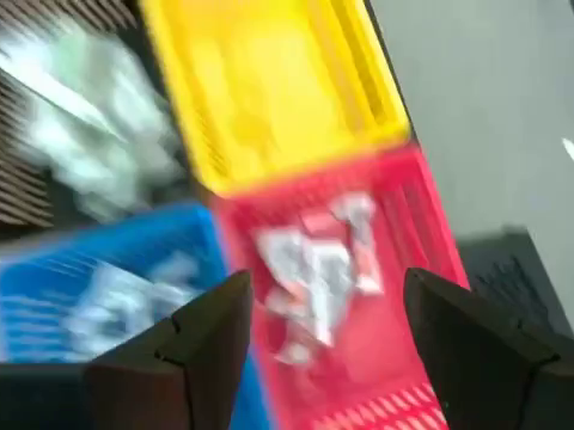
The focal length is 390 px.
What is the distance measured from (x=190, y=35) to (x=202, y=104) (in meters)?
0.050

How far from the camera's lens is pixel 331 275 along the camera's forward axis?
0.773 feet

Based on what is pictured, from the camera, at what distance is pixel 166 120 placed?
0.239m

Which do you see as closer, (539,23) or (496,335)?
(496,335)

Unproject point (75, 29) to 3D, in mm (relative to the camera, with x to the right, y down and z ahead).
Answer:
(-130, -114, 237)

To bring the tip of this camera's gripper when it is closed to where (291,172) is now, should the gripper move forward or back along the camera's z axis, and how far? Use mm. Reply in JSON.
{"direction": "forward", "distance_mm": 94}

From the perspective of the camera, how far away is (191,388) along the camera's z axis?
6.0 centimetres

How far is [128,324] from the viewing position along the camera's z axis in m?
0.213

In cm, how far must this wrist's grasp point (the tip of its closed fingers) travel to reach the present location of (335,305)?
13.1

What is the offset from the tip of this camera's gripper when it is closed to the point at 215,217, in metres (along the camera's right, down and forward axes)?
(-0.047, -0.018, 0.087)

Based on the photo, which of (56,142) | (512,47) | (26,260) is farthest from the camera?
(512,47)

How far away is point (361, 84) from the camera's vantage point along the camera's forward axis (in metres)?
0.241

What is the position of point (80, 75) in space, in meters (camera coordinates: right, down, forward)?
(-0.122, -0.082, 0.228)

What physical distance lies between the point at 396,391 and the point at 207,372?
0.208 metres

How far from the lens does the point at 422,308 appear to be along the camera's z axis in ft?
0.304

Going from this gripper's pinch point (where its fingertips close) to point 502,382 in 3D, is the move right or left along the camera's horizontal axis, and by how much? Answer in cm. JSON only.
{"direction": "right", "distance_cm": 2.5}

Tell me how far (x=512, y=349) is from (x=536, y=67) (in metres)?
1.386

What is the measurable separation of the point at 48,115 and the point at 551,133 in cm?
129.1

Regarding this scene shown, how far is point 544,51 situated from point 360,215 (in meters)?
1.282

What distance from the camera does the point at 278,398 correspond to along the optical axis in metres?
0.181

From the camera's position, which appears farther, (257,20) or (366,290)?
(257,20)

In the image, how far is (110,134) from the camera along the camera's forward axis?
22.3 centimetres

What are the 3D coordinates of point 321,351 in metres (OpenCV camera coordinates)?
(0.021, 0.084, 0.236)

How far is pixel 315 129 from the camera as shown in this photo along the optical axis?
261 mm

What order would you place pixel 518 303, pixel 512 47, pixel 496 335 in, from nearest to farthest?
pixel 496 335
pixel 518 303
pixel 512 47

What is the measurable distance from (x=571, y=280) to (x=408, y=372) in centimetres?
107.7

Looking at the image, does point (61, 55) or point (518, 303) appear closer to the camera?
point (61, 55)
